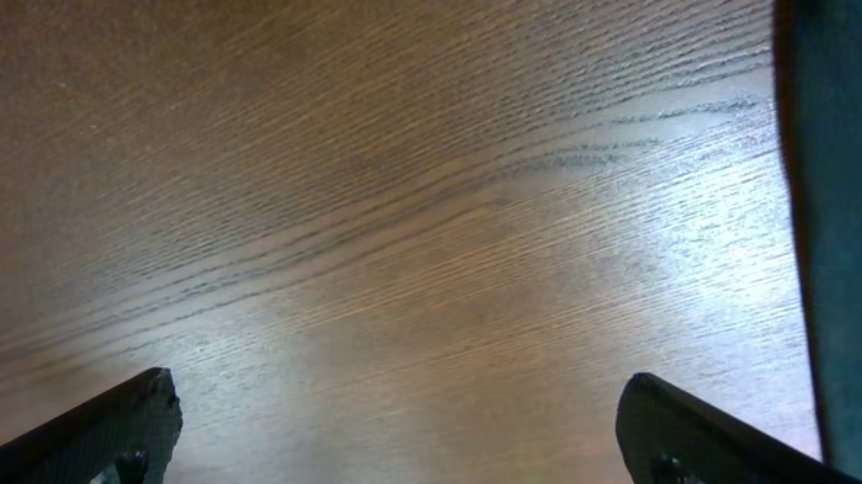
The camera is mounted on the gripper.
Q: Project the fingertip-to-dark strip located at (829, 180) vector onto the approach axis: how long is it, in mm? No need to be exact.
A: Roughly 104 mm
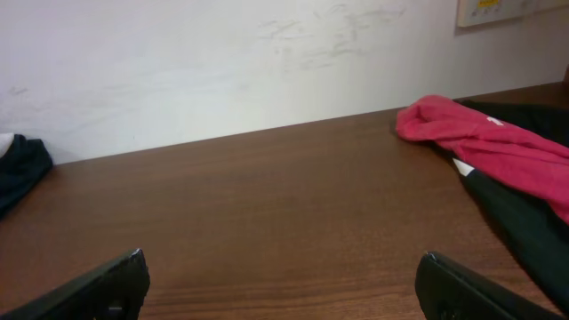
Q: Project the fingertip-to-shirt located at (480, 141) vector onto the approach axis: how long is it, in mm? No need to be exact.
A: Roughly 285 mm
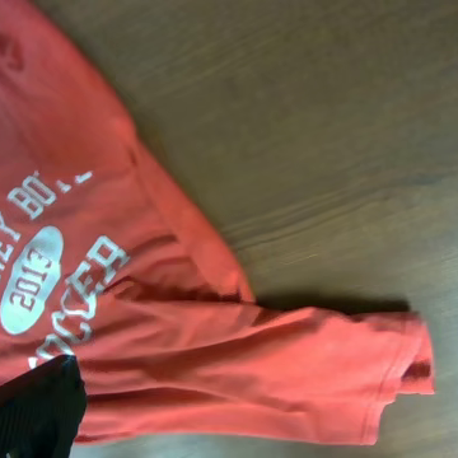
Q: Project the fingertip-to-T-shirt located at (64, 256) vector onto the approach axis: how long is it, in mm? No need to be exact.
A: Roughly 316 mm
